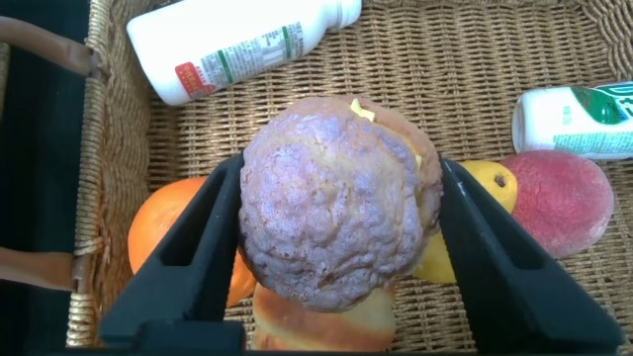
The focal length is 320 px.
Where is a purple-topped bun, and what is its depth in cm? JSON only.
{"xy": [341, 191], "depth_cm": 8.5}
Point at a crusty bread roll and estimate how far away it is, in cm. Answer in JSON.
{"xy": [293, 327], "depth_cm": 14.5}
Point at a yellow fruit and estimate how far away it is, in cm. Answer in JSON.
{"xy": [493, 176], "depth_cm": 15.5}
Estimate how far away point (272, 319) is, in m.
0.15
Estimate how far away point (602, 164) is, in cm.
24.9
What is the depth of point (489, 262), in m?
0.08
